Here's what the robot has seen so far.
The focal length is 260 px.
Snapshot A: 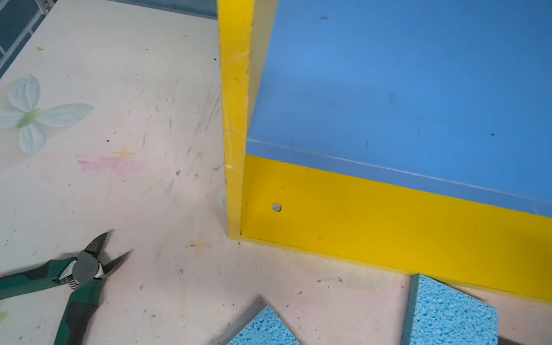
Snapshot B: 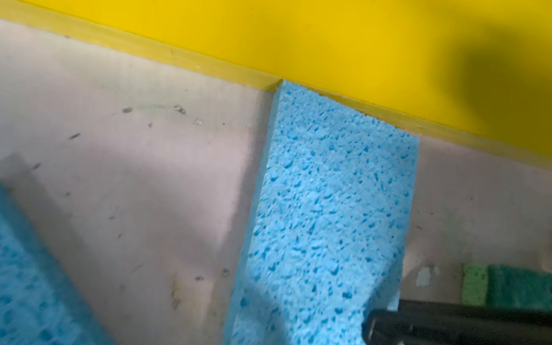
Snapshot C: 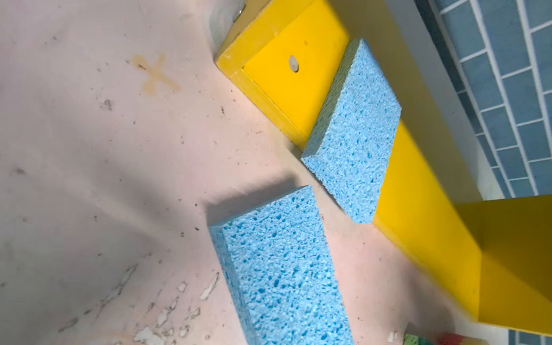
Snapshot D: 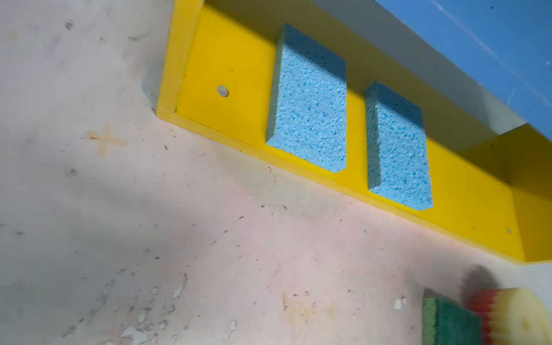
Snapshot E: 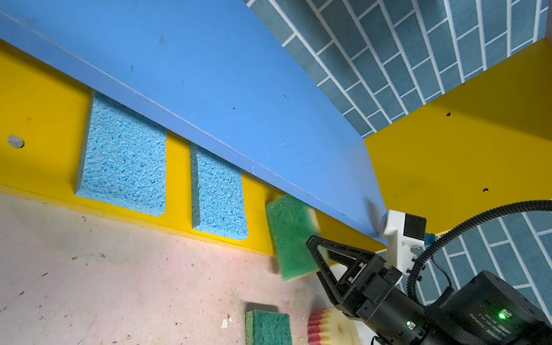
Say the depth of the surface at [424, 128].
About 476 mm.
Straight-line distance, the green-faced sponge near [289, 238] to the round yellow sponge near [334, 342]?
About 162 mm.
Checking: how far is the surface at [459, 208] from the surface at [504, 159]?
About 79 mm.
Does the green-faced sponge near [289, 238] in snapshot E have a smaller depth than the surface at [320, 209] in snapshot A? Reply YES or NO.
NO.
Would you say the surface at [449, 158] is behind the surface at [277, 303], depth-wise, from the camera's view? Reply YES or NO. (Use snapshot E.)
YES.
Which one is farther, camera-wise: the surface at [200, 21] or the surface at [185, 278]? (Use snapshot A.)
The surface at [200, 21].
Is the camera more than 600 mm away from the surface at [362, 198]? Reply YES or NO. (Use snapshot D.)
NO.
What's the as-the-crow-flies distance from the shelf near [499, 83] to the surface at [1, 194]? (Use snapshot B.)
About 250 mm.
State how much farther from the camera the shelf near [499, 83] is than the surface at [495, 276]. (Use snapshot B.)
About 37 mm.
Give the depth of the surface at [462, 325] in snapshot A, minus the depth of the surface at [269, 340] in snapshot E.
-57 mm.
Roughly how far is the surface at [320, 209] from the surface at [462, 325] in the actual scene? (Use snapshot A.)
About 161 mm.
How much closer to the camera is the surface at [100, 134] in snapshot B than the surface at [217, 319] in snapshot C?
28 mm.
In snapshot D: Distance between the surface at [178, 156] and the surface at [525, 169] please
About 491 mm.
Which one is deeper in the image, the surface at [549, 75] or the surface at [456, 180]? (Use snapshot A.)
The surface at [549, 75].
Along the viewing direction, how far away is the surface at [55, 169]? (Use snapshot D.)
About 155 mm.
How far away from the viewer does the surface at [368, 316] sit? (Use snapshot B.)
About 100 mm.
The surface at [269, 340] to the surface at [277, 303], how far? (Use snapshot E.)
About 71 mm.
